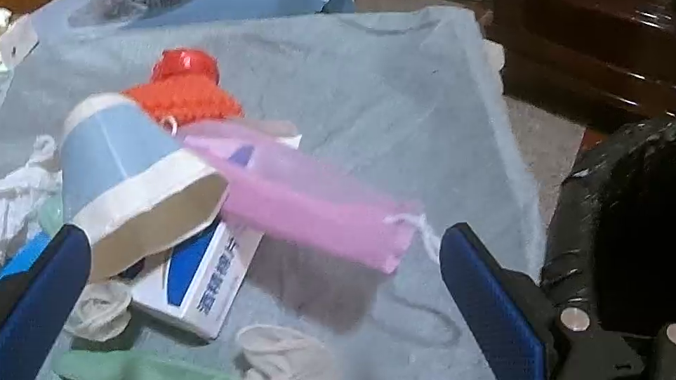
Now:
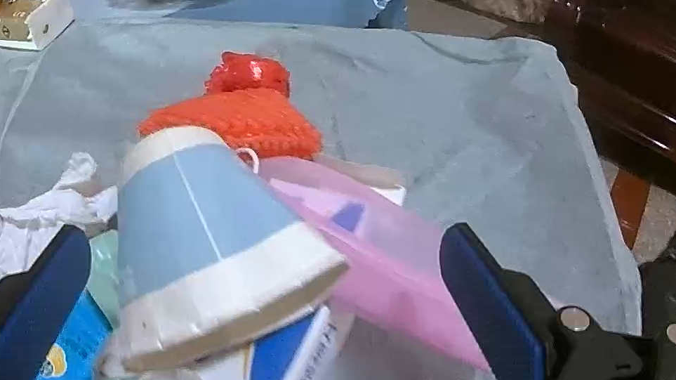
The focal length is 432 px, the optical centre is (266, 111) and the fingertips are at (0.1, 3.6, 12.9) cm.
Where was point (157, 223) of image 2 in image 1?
[84, 162]
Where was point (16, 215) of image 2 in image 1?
out of view
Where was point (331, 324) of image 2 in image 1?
[232, 239]
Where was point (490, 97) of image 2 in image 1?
[401, 61]
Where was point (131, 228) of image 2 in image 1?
[68, 169]
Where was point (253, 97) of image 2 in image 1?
[181, 81]
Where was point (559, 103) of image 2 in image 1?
[463, 57]
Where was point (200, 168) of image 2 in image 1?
[114, 121]
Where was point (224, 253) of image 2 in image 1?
[130, 174]
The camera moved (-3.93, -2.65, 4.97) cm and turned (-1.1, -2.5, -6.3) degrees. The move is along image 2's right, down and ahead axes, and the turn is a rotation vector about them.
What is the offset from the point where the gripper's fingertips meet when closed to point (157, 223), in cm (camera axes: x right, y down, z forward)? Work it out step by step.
In image 1: (84, 162)
Lens distortion: small
Corrected for the turn = (84, 162) rotated by (1.1, 2.5, 6.3) degrees = (102, 134)
Disparity in y = 134 − 223 = -89 px
Pixels from centre = 134 − 111 = 23 px
Depth = (focal length × move down − pixels from centre × move ahead) / disparity = (432 × (-2.65) − 23 × 4.97) / (-89) = (-1144.8 − 114.31) / (-89) = -1259.11 / (-89) = 14.1 cm
Right of the camera ≈ -3.7 cm
Down from the camera ≈ 3.8 cm
Offset = (right, down, depth) − fingertips = (-3.7, 3.8, 14.1) − (0.1, 3.6, 12.9) = (-3.8, 0.2, 1.2) cm
If I closed now, would that point be between the fingertips? maybe
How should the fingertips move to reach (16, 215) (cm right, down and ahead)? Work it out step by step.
In image 1: out of view, so can't triangulate
Depth by eye ≈ 19.0 cm
Right of the camera ≈ -12.8 cm
Down from the camera ≈ 5.3 cm
Offset = (right, down, depth) − fingertips = (-12.8, 5.3, 19.0) − (0.1, 3.6, 12.9) = (-12.9, 1.7, 6.1) cm
If I closed now, would that point be between the fingertips? no
